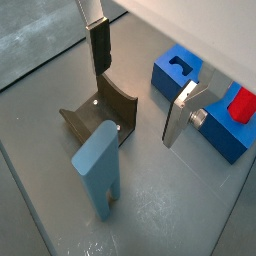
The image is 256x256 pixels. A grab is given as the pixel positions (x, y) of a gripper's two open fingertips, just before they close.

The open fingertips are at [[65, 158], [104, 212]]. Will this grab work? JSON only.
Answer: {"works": true}

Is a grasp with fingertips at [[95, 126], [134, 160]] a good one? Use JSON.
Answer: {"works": true}

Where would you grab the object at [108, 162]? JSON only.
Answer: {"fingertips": [[68, 193], [120, 130]]}

